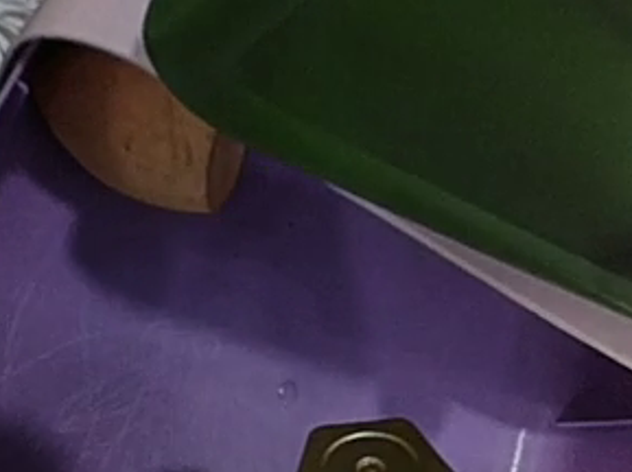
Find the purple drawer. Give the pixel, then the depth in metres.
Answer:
(95,429), 0.164 metres

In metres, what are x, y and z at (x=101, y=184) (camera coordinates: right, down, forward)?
(-0.052, -0.012, 0.175)

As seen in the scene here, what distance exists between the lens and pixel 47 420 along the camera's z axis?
0.158 m

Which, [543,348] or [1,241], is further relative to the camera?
[543,348]

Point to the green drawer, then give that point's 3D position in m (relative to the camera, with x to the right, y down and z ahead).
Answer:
(508, 101), at (0.023, -0.016, 0.085)

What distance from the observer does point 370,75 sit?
8.6cm

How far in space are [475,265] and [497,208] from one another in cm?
2.3

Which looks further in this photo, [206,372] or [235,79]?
[206,372]

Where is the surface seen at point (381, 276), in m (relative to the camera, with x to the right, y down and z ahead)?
(0.019, 0.012, 0.216)

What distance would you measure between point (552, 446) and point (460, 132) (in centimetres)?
16.7

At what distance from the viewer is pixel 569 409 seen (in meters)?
0.227

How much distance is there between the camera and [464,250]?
12.9 centimetres

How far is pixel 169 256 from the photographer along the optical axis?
182mm

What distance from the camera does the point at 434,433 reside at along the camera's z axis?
0.706ft

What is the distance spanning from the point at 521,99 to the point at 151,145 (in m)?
0.088

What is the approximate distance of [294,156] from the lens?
0.107 metres

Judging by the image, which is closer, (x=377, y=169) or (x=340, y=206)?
(x=377, y=169)

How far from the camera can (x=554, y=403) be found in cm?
23.2

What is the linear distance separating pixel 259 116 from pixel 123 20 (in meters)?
0.032
